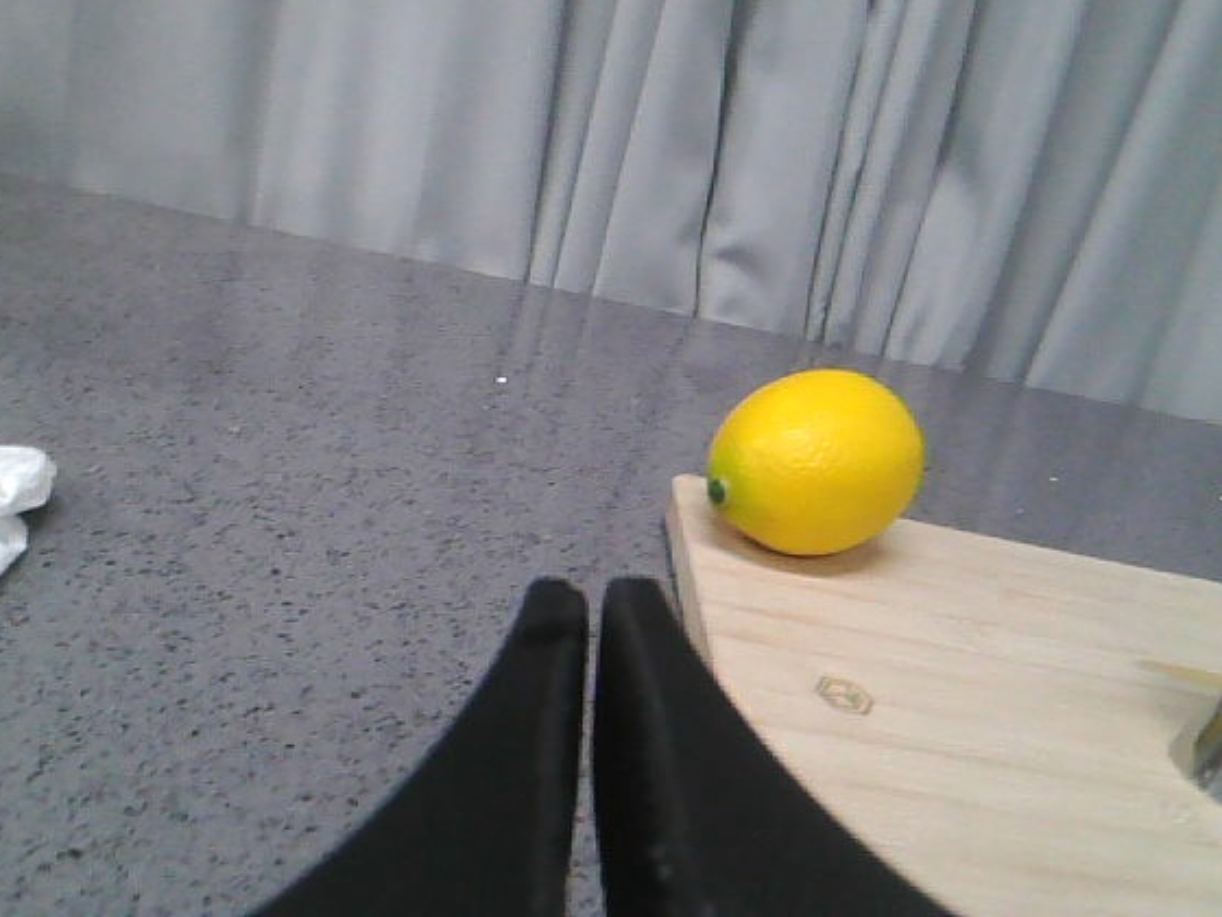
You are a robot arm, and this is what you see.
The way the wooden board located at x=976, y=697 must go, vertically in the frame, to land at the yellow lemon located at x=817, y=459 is up.
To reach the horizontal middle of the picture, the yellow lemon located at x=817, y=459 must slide left.
